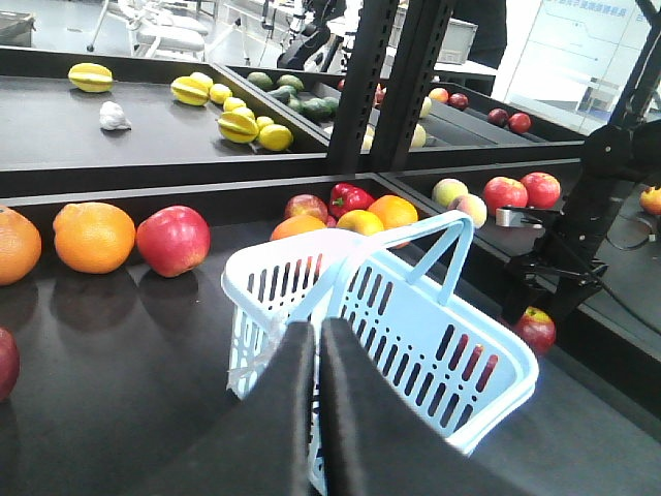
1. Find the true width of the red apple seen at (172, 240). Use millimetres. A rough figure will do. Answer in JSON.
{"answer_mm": 92}
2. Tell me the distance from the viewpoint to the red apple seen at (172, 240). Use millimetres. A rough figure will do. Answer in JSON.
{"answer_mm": 665}
